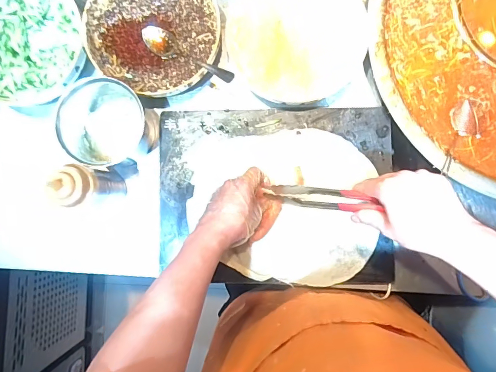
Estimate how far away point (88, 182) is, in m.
0.545
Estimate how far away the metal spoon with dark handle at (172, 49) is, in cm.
60.9
